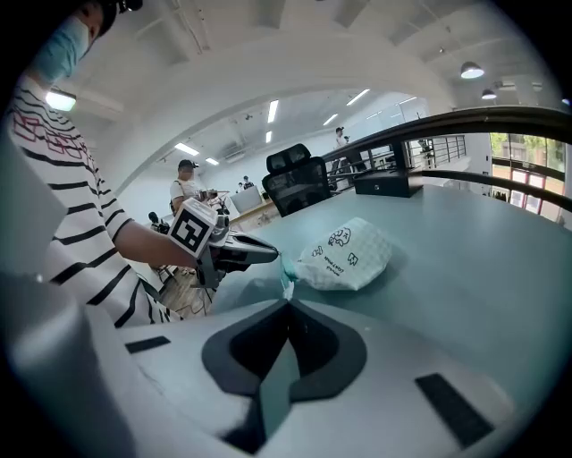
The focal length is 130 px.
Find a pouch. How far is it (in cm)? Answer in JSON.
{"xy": [348, 255], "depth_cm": 19.1}
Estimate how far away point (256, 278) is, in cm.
29.8
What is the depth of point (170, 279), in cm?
284.1
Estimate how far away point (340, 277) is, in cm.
17.9
